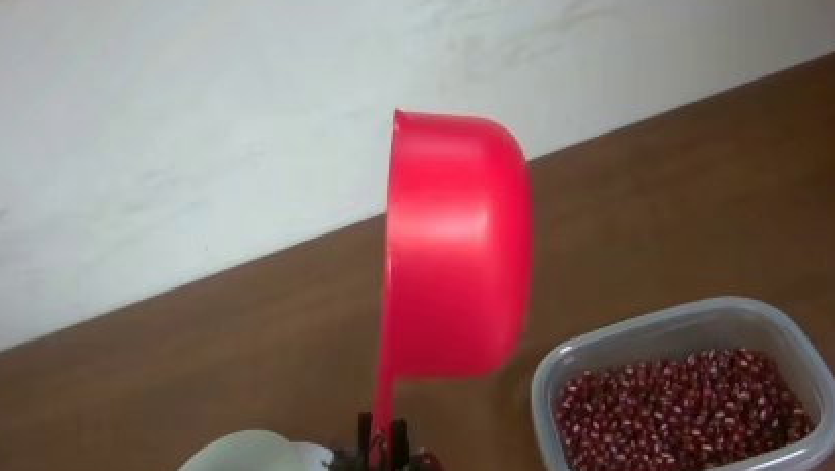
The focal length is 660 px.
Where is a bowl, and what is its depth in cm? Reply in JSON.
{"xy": [713, 323], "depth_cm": 41.5}
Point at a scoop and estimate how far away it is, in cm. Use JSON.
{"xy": [477, 225], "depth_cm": 9.6}
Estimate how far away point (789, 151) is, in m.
0.58
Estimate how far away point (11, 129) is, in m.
0.66
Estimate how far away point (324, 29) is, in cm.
61.7
